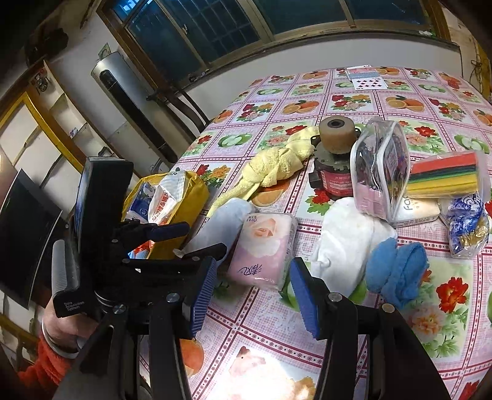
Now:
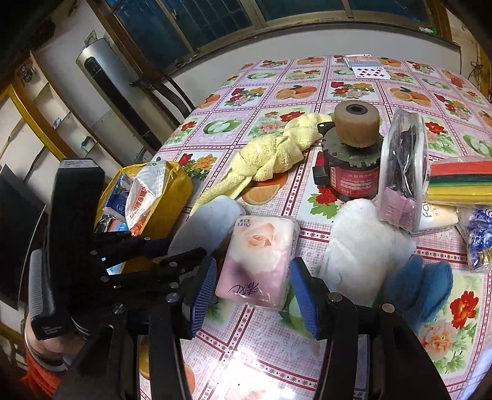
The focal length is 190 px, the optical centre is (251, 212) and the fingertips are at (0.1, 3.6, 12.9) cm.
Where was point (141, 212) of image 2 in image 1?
[163, 215]
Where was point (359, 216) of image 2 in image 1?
[345, 211]
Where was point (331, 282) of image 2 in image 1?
[321, 266]
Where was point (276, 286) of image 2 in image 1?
[276, 266]
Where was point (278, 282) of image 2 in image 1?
[277, 264]
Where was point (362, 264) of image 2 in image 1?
[348, 250]
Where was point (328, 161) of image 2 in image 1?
[317, 166]
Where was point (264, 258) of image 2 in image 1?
[267, 245]
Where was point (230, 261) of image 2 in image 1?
[239, 248]
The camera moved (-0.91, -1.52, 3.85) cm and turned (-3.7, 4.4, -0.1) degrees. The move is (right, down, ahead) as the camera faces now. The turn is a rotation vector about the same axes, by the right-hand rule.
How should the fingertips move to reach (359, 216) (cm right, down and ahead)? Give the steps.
Same point in image 1: (345, 211)
Lens distortion: too large to triangulate
Estimated depth ~ 13.3 cm
Right of the camera ~ 8.6 cm
Down from the camera ~ 0.4 cm
Offset = (right, down, depth) - fingertips = (8.6, 0.4, 13.3) - (0.1, 3.6, 12.9) = (8.5, -3.2, 0.4) cm
Would the fingertips close on that exact spot? no
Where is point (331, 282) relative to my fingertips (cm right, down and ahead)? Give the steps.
Same point in image 1: (321, 266)
Lens distortion: too large to triangulate
Estimated depth ~ 12.5 cm
Right of the camera ~ 6.0 cm
Down from the camera ~ 5.2 cm
Offset = (right, down, depth) - fingertips = (6.0, 5.2, 12.5) - (0.1, 3.6, 12.9) = (5.9, 1.6, -0.4) cm
Would the fingertips close on that exact spot? no
